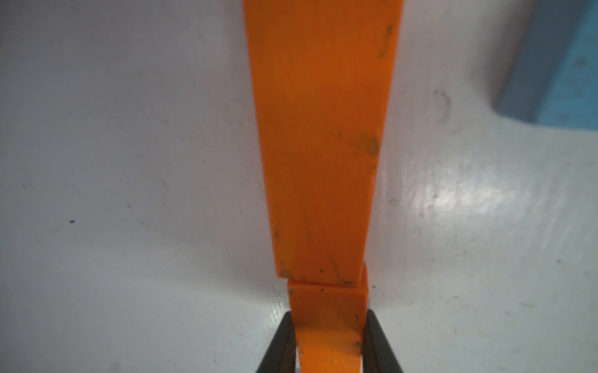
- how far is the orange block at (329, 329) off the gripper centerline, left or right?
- Right: 0.4cm.
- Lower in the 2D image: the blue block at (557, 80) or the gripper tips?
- The gripper tips.
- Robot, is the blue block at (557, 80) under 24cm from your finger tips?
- Yes.
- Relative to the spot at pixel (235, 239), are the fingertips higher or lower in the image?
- Lower.
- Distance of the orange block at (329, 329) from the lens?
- 7.8cm.
